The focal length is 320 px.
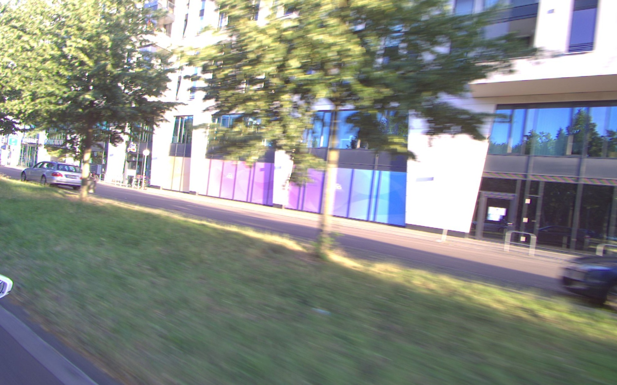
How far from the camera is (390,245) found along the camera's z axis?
11.5 metres

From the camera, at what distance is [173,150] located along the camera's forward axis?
3014 cm

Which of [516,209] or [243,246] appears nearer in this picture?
[243,246]

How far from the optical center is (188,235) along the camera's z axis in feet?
26.2

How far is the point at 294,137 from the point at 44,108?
948 cm

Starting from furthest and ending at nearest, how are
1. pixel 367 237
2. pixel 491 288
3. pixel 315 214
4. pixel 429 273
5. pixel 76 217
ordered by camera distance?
pixel 315 214 > pixel 367 237 > pixel 76 217 > pixel 429 273 > pixel 491 288

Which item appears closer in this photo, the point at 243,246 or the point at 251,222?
the point at 243,246

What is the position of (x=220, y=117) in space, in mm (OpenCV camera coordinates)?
(-2145, -1942, 7628)

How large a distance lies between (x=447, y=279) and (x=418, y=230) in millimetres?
12449

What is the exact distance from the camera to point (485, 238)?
1642 cm

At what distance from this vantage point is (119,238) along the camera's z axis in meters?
6.94

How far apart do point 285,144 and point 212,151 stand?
147 cm

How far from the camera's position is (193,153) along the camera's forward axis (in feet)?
92.9

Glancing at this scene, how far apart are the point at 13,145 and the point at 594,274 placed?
195 feet

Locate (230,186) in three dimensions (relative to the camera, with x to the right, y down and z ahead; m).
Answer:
(-6.48, -1.19, 26.00)

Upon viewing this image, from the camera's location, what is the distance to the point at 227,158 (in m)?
5.70

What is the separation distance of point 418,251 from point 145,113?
10.8 m

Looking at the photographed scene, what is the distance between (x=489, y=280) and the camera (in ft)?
23.6

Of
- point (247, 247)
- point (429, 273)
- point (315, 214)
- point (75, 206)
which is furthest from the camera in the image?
point (315, 214)

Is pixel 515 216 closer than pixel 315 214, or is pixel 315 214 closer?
pixel 515 216

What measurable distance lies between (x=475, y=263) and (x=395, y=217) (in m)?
9.36

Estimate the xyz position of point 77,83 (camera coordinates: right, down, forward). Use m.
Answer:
(-8.46, -4.13, 11.54)

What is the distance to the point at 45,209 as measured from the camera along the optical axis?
29.9ft
